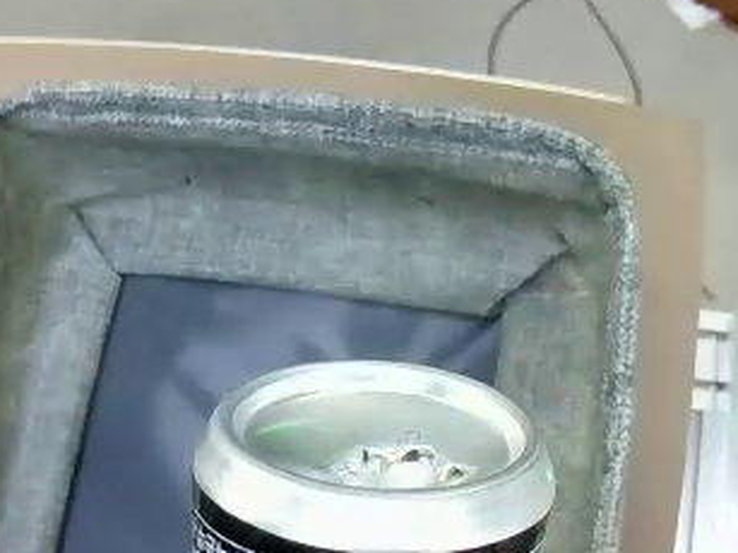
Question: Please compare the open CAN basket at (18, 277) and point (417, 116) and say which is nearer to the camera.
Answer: The nearer one is point (417, 116).

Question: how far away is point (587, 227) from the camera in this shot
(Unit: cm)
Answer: Somewhere near 28.8 centimeters.

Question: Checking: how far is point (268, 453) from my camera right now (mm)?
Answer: Around 109 millimeters.

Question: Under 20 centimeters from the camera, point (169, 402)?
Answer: No

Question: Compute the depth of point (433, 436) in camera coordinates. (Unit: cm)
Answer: I'd say 11.9 centimeters.

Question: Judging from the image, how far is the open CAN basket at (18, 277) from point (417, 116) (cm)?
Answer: I get 16.4 centimeters.

